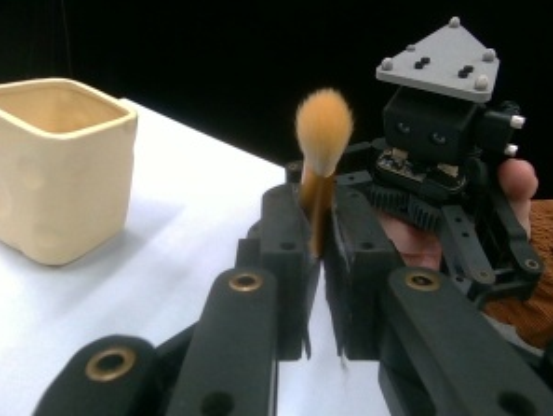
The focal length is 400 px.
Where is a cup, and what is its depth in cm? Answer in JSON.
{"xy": [54, 168], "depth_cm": 24.6}
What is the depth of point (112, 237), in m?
0.338
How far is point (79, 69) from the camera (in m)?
1.131
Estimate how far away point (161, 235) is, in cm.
35.6
